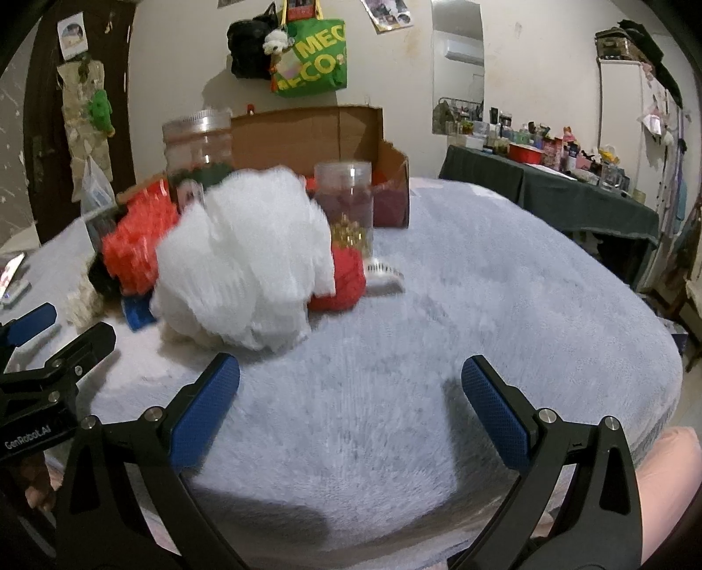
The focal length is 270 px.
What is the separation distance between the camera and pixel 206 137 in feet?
0.499

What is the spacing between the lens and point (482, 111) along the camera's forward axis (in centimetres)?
111.0

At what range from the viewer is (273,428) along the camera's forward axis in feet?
0.314

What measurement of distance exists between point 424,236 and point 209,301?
0.209 meters

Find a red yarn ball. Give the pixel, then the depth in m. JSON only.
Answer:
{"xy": [345, 285], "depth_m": 0.152}

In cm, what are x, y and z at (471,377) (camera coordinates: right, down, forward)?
(5.0, 3.9, 9.6)

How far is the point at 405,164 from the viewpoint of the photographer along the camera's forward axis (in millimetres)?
231

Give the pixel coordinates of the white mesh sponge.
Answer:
[246,268]

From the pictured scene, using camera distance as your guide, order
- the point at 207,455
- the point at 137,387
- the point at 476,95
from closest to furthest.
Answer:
the point at 207,455
the point at 137,387
the point at 476,95

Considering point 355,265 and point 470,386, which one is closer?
point 470,386

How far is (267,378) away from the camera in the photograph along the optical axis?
0.118 meters

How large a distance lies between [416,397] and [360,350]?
0.038 metres

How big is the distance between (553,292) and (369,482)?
192mm

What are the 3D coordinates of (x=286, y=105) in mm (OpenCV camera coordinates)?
(-307, -863, 1111)

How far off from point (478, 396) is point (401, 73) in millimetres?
1430

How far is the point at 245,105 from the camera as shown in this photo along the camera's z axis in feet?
3.591

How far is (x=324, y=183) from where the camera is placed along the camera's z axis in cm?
17.4

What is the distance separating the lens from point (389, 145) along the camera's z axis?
1.080 feet

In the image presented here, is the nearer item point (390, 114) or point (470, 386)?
point (470, 386)
